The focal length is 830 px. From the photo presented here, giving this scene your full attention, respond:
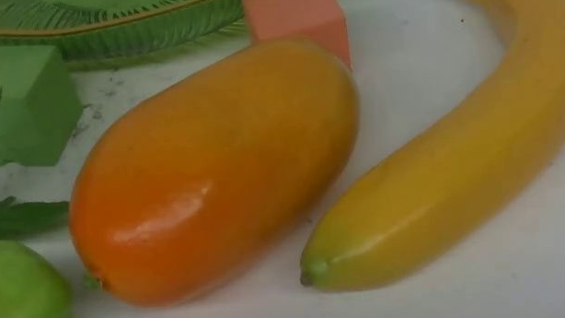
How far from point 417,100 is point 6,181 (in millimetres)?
164

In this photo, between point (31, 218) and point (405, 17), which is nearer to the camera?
point (31, 218)

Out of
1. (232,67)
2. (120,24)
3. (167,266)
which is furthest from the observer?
(120,24)

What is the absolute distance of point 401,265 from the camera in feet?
0.85

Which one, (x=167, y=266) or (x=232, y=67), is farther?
(x=232, y=67)

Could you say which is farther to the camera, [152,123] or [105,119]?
[105,119]

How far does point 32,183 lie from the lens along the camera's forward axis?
13.20 inches

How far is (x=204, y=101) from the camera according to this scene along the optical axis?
26.7 centimetres

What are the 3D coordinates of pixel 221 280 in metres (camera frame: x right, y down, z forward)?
(-0.019, 0.038, 0.262)

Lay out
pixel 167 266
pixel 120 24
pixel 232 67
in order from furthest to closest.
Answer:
pixel 120 24, pixel 232 67, pixel 167 266

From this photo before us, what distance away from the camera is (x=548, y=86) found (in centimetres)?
28.9

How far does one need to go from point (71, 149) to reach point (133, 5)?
9.7 cm

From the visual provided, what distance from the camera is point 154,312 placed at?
27.8 centimetres

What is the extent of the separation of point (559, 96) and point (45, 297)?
0.596 feet

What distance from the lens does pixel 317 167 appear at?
10.64 inches

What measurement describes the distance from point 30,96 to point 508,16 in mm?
188

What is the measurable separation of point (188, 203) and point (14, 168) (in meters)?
0.13

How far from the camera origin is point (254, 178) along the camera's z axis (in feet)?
0.83

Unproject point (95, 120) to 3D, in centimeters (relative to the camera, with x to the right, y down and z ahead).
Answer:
(-7.8, -1.6, 35.9)

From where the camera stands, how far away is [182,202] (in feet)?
0.80

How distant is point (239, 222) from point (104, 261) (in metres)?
0.04

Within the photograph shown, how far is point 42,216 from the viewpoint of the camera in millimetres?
311

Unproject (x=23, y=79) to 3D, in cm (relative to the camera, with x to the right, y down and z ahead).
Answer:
(-9.7, -3.0, 32.7)
